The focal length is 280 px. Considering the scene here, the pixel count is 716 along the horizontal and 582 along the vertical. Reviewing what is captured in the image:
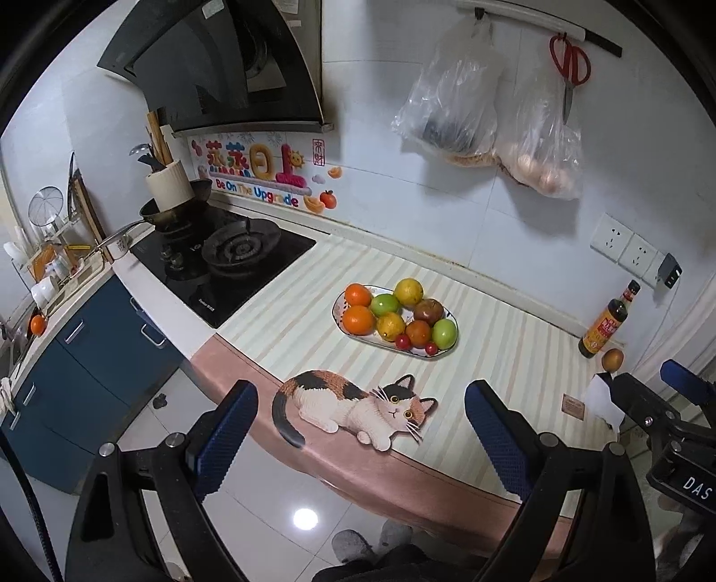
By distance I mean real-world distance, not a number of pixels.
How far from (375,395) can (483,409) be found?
1.380 feet

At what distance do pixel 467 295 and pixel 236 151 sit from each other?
0.910 meters

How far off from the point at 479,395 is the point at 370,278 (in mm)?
620

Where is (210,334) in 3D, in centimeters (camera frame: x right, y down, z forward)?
(-34.6, 7.0, 57.1)

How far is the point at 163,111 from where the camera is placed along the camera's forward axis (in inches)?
22.95

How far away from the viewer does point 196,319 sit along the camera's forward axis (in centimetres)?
59.5

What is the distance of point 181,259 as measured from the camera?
0.708 meters

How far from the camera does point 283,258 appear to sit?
752 mm

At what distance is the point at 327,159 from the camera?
68.2cm

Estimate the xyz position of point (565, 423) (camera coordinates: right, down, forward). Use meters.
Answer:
(0.443, 0.258, 0.429)

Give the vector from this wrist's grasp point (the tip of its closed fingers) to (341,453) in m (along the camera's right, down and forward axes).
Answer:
(-0.031, 0.216, 0.284)

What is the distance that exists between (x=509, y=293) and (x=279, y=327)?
0.576m

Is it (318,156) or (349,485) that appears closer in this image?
(349,485)

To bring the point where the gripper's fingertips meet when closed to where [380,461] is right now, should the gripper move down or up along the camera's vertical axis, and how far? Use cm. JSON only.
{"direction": "down", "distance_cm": 22.9}

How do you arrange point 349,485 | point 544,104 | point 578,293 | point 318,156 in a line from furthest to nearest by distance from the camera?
point 318,156, point 578,293, point 349,485, point 544,104

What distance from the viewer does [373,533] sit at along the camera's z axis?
843 mm

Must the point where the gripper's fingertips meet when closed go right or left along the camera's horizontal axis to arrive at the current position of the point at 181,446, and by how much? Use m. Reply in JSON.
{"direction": "left", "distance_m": 0.056}

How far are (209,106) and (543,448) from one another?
32.35 inches

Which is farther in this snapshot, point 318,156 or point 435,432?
point 318,156

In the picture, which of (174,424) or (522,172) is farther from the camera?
(174,424)

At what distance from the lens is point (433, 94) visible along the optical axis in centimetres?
34.9

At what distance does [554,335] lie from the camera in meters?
0.593

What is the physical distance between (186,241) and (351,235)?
1.918ft

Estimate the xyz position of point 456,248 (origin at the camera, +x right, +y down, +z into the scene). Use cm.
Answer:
(24.8, -14.2, 66.8)

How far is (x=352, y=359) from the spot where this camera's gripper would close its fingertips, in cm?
42.1

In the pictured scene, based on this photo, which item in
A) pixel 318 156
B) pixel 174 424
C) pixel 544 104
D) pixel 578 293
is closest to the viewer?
pixel 544 104

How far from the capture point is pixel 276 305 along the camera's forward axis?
0.639 m
